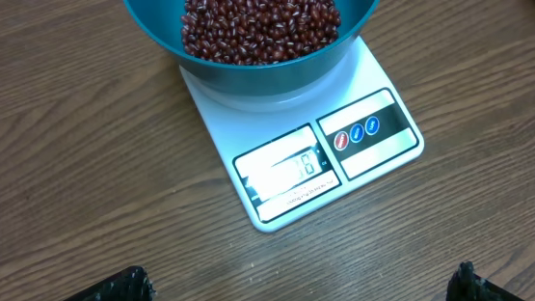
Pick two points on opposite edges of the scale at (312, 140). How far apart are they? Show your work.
Real size ≈ 15.1 cm
Opposite edges: (219, 154), (382, 70)
Apparent size = sqrt((382 - 219)^2 + (154 - 70)^2) = 183 px
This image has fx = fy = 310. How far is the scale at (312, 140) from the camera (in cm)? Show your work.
Distance from the camera = focal length * real size / apparent size = 310 * 15.1 / 183 = 25.6 cm
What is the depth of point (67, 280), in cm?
23.5
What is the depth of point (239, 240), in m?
0.244
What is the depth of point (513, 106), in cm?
28.0
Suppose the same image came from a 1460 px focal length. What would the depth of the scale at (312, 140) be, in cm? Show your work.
Distance from the camera = focal length * real size / apparent size = 1460 * 15.1 / 183 = 120.5 cm
